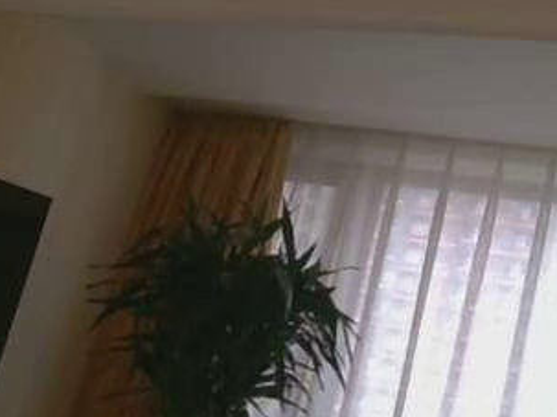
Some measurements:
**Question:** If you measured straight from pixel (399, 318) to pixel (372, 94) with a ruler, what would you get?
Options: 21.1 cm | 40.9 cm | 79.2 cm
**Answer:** 79.2 cm

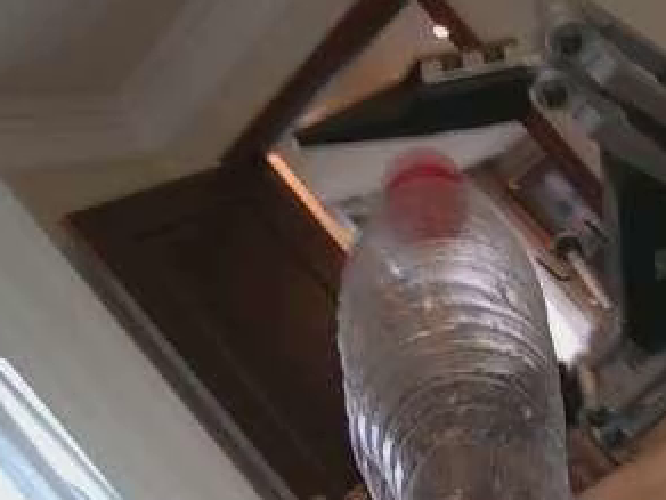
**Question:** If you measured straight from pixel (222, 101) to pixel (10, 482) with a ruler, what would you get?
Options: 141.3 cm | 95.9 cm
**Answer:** 141.3 cm

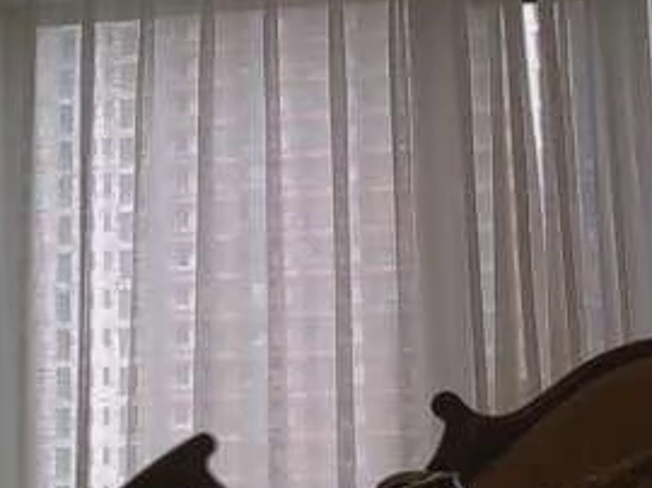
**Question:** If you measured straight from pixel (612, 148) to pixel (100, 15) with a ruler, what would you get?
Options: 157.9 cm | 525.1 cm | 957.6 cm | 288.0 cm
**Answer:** 157.9 cm

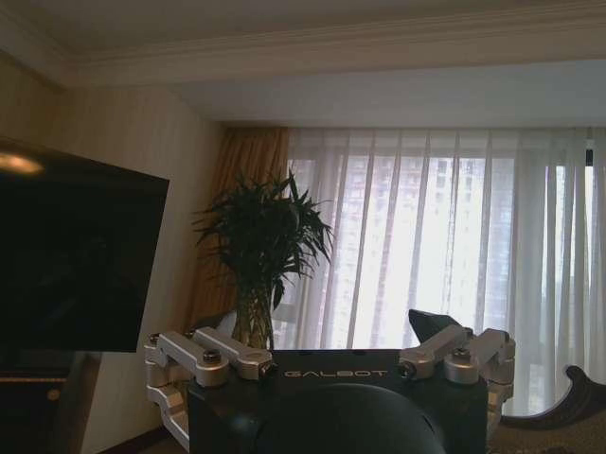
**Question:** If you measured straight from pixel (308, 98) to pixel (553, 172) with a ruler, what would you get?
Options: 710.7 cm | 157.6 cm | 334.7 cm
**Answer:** 157.6 cm

